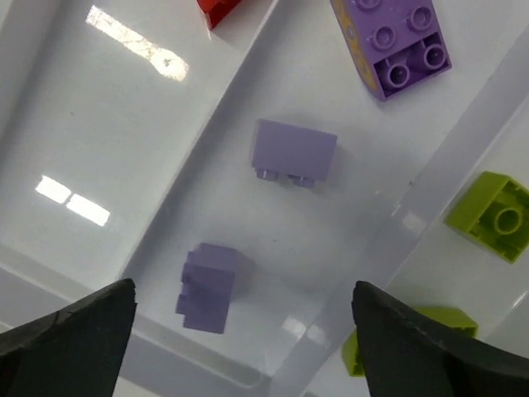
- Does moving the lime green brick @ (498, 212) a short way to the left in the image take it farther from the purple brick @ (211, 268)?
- No
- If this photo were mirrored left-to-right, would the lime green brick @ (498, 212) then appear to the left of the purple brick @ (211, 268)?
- Yes
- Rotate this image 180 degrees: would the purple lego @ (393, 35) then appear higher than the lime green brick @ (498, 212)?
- No
